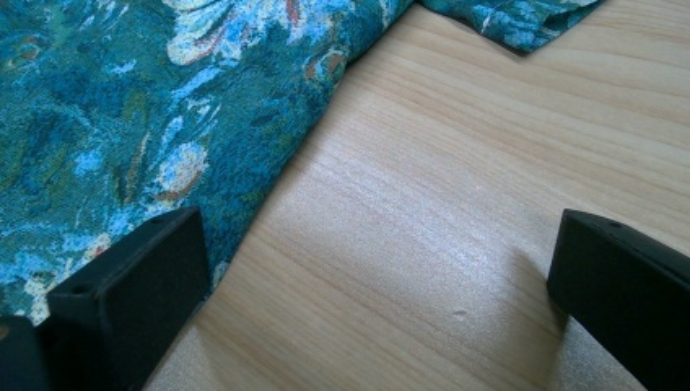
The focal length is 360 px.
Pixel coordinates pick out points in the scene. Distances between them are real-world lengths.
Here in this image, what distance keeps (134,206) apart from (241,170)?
3.4 centimetres

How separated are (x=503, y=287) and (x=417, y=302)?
0.02 m

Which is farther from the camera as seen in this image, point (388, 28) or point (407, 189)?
point (388, 28)

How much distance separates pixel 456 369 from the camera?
8.7 centimetres

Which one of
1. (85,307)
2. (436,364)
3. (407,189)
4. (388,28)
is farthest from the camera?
(388,28)

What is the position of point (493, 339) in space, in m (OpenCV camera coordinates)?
(0.038, 0.037, 0.090)

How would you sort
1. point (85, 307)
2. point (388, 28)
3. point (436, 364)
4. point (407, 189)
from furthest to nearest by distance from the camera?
point (388, 28) > point (407, 189) > point (436, 364) > point (85, 307)

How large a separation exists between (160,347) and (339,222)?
0.06 m

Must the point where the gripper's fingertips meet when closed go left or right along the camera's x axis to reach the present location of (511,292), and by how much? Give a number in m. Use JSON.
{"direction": "right", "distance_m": 0.036}

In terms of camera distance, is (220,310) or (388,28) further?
(388,28)

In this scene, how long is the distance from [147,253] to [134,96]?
8.3 cm

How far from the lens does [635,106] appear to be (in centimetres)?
12.4

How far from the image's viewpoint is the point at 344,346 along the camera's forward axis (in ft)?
0.29

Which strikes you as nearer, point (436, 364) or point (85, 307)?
point (85, 307)

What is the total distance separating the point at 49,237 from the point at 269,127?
7.2 centimetres

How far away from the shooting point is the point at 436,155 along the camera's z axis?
115 millimetres

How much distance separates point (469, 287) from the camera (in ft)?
0.32

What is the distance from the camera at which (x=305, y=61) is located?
0.390ft

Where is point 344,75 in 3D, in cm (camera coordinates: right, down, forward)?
(0.0, -4.5, 13.2)

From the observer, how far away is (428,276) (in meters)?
0.10

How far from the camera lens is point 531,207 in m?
0.11

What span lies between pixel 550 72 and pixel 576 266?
0.290ft

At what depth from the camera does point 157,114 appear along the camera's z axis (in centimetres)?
12.1

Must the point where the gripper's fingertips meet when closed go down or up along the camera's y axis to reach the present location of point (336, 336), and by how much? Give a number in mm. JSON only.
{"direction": "down", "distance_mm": 30}

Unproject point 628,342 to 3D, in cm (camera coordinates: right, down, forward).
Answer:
(5.2, 2.7, 6.4)

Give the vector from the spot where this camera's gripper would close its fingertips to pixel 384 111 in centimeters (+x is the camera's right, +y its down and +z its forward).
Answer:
(0.5, -3.6, 1.2)

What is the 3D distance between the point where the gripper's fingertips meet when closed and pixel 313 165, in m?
0.03
